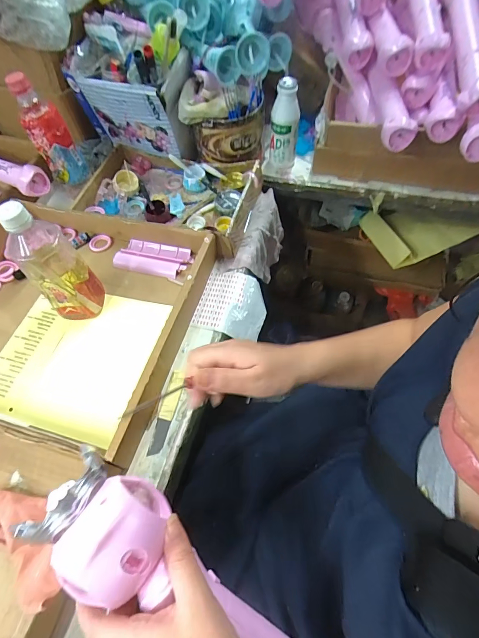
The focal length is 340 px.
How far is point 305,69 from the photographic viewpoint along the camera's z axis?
24.73 inches

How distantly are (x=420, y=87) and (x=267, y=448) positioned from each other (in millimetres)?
626

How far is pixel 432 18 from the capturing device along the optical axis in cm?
53.9

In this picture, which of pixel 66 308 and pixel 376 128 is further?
pixel 376 128

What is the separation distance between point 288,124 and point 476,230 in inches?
18.97

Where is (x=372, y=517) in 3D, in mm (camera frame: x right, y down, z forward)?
(103, 154, 265)

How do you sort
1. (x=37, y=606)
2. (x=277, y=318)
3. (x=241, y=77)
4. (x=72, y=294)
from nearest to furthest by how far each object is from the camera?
(x=37, y=606), (x=72, y=294), (x=241, y=77), (x=277, y=318)

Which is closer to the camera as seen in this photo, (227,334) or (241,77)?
(227,334)

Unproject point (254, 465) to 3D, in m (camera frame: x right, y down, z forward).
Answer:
(0.021, 0.210, 0.489)

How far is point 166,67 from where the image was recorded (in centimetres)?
53.9

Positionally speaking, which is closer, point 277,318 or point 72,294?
point 72,294

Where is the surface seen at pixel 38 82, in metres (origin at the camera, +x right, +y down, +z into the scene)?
(-0.339, -0.399, 0.574)

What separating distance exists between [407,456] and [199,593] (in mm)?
182

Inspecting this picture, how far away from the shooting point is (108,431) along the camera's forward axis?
438 millimetres

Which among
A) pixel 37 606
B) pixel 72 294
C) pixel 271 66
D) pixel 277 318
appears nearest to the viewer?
pixel 37 606

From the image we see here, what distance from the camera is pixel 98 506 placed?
0.25m

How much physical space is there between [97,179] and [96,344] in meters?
0.33

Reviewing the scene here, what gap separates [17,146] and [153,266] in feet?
1.35

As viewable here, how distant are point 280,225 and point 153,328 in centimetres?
36.2

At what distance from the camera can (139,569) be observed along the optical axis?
246 mm

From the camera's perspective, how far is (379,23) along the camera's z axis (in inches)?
23.40

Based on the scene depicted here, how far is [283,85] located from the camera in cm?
57.8

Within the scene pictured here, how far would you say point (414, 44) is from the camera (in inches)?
20.43
